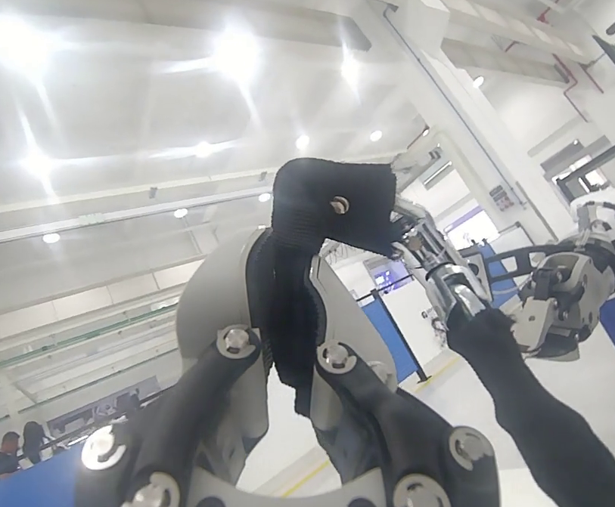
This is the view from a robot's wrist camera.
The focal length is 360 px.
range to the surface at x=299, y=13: 4.819 meters
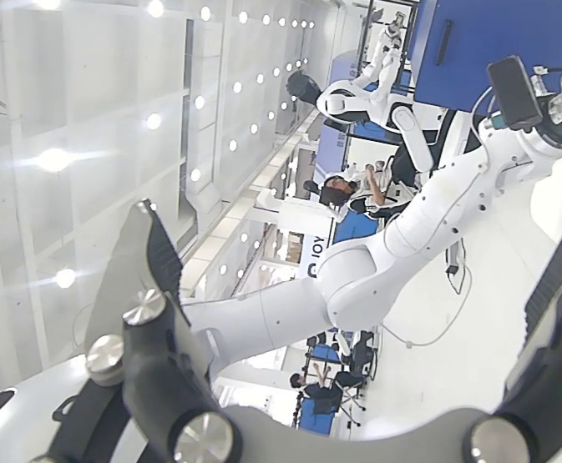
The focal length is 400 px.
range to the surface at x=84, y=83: 4.018 meters
